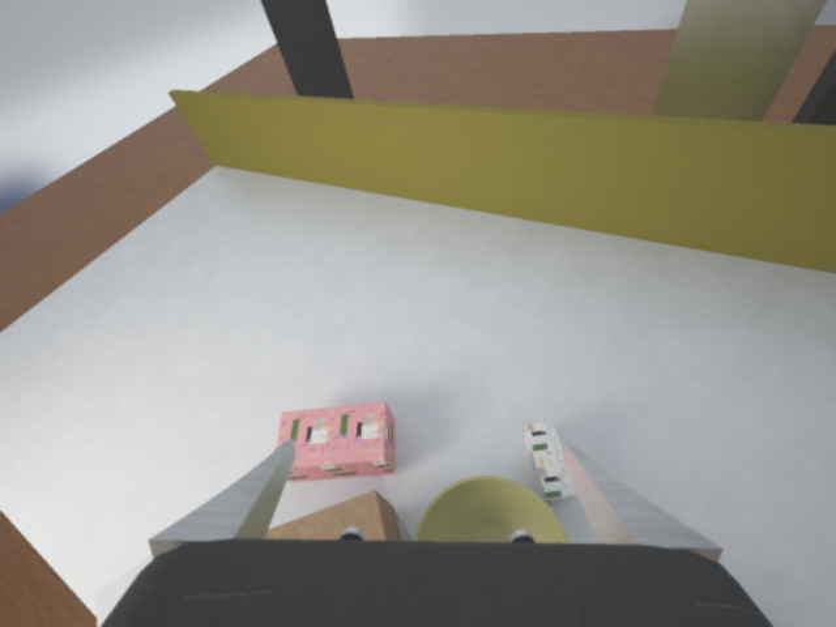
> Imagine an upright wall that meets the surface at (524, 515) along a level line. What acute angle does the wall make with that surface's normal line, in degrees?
About 51°.
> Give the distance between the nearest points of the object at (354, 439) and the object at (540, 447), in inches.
About 7 inches.
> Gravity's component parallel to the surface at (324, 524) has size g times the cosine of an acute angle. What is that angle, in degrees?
About 90°.
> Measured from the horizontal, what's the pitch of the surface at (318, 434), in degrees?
About 0°.
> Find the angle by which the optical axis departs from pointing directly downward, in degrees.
About 39°.
